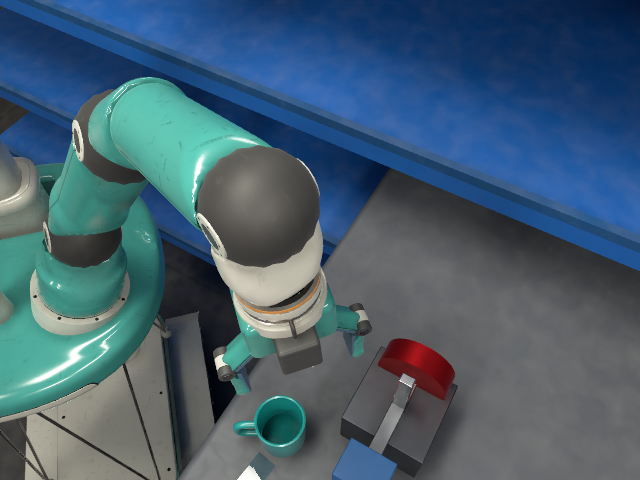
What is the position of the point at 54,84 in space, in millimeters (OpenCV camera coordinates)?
(-722, -423, 1520)

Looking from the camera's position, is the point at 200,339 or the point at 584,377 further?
the point at 200,339

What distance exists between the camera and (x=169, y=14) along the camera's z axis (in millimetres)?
1110

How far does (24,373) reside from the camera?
89.0 cm

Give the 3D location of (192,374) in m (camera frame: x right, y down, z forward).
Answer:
(-0.369, 0.389, 1.620)

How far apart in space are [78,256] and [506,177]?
64.9 centimetres

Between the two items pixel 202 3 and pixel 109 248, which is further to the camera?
pixel 202 3

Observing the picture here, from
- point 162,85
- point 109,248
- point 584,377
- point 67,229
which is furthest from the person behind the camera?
point 584,377

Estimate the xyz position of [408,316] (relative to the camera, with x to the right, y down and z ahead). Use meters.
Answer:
(0.159, 0.138, 1.006)

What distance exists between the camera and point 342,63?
3.352 feet

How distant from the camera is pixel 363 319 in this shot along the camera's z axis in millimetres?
483

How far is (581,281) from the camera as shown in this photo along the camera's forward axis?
3.433 feet

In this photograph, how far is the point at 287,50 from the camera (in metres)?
1.04

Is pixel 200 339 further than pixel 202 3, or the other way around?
pixel 200 339

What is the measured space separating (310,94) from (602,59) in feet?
1.78

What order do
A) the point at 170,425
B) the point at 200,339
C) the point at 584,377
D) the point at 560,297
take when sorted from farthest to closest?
1. the point at 200,339
2. the point at 170,425
3. the point at 560,297
4. the point at 584,377

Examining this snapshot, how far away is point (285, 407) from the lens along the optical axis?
879 mm

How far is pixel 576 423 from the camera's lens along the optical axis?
897mm

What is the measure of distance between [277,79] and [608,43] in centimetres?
62.6

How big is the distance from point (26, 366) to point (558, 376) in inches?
34.36

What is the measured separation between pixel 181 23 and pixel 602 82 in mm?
790

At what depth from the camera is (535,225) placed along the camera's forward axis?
849mm

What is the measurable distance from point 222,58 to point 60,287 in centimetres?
49.4
